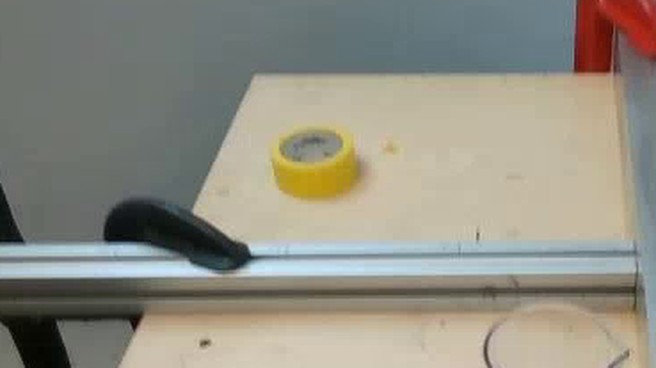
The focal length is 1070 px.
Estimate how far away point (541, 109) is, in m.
0.770
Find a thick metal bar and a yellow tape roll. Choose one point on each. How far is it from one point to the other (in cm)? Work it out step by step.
Thick metal bar: pixel (56, 280), depth ≈ 62.4 cm
Yellow tape roll: pixel (313, 159), depth ≈ 70.9 cm
Offset in the image plane ≈ 15.8 cm
Depth offset = 70.9 - 62.4 = 8.5 cm
Straight-line distance = sqrt(offset in the image plane^2 + depth offset^2) = sqrt(15.8^2 + 8.5^2) = 17.9 cm
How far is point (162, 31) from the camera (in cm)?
108.1
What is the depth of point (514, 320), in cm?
44.3
